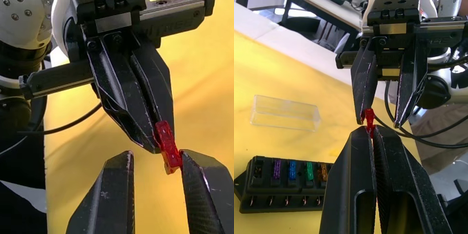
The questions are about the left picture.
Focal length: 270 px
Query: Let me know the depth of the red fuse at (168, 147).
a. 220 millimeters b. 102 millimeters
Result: b
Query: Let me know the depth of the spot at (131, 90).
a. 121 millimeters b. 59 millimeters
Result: a
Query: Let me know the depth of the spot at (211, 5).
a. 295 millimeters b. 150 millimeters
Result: b
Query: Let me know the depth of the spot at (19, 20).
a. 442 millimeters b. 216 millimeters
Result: b
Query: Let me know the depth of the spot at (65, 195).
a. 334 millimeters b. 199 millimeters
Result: a
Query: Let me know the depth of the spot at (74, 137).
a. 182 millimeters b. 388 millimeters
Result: b
